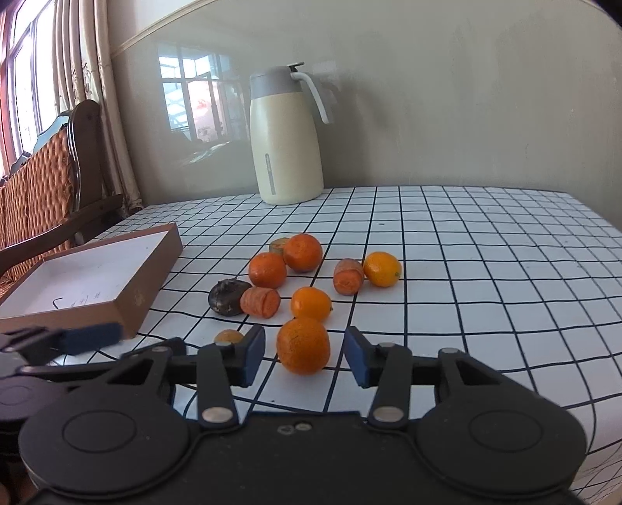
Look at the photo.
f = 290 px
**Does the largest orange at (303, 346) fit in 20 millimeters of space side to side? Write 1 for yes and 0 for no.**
0

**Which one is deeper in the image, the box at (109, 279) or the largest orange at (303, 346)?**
the box

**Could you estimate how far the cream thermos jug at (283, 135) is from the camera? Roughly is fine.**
roughly 49 centimeters

